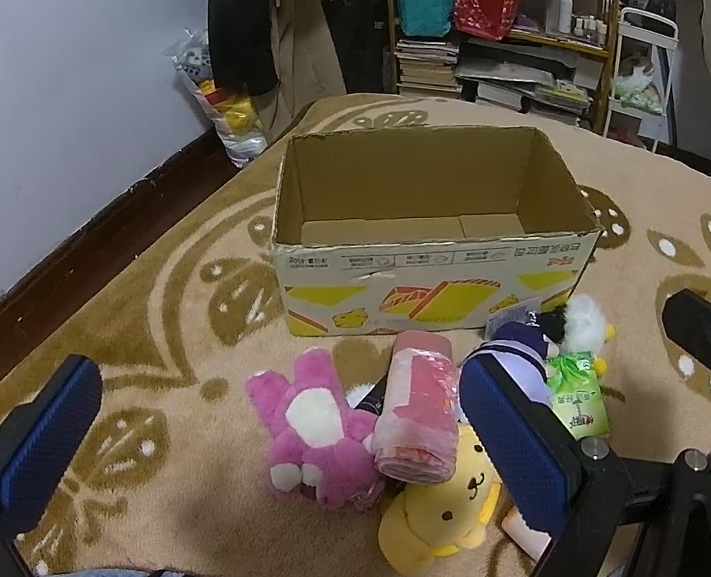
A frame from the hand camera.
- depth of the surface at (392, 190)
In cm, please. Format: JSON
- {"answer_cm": 41.3}
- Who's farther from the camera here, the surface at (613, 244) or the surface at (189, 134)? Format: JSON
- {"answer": "surface at (189, 134)"}
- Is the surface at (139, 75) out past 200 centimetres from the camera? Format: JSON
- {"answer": false}
